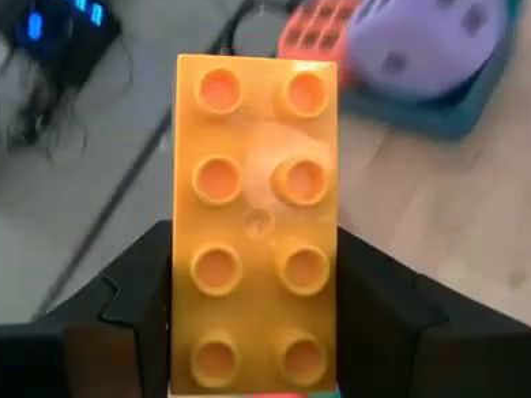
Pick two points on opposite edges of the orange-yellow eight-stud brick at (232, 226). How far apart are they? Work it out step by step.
True size ≈ 3.2 cm
Edge pixels: (172, 226), (336, 226)
Size in pixels = 336 - 172 = 164 px
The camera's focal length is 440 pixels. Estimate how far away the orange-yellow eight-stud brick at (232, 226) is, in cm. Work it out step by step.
Distance from the camera = focal length · true size / size in pixels = 440 · 3.2 / 164 = 8.6 cm
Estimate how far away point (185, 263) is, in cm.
8.2
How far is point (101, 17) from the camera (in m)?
2.397
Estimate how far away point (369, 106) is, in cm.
37.3
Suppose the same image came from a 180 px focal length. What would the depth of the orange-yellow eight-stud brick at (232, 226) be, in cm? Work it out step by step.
Distance from the camera = focal length · true size / size in pixels = 180 · 3.2 / 164 = 3.5 cm
